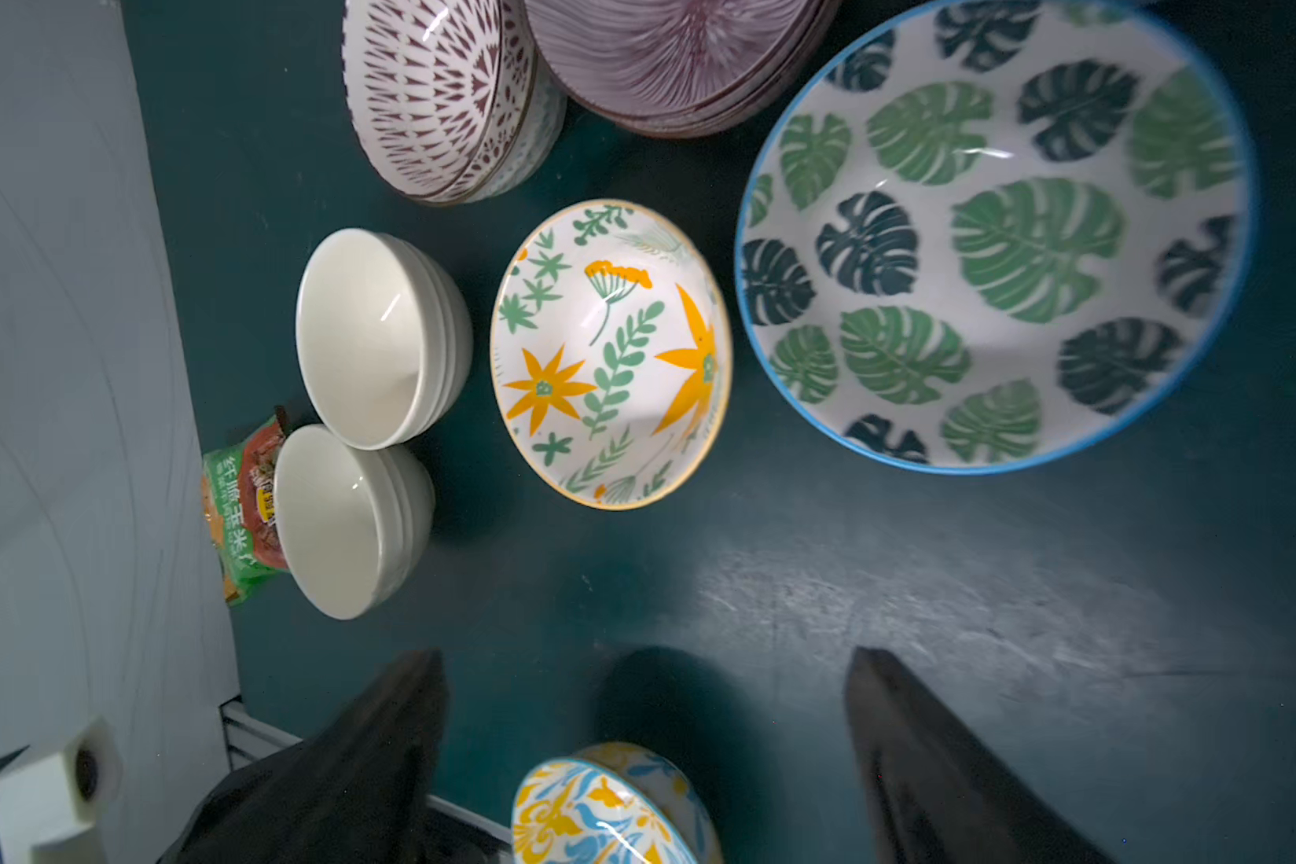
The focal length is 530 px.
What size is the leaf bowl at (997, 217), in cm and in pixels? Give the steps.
True span: about 12.4 cm
Edge pixels: (869, 33), (1123, 425)
Span in the image = sqrt((1123 - 869)^2 + (425 - 33)^2) = 467 px
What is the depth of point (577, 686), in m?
0.31
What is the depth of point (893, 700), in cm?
7.5
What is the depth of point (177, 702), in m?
0.54
